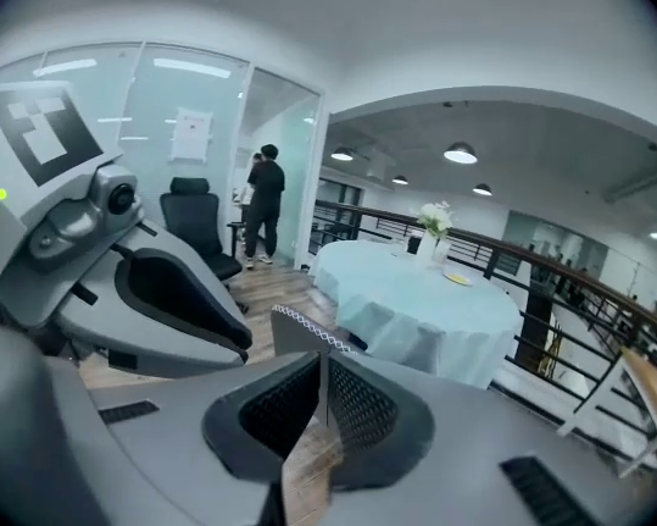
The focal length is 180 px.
(1) The spot at (255,282) is how far from the camera?
Solution: 2.0 m
(2) the spot at (308,339) or the spot at (199,186) nearer to camera
Solution: the spot at (308,339)
(3) How far does the camera sit from the spot at (466,343)?
Solution: 0.4 m
(4) The spot at (250,322) is how far from the camera?
Solution: 1.4 m
(5) Give me the depth of the spot at (473,112).
Solution: 2.3 m
(6) How far do you reckon the spot at (250,322) is from the spot at (473,112)?
Solution: 4.8 m
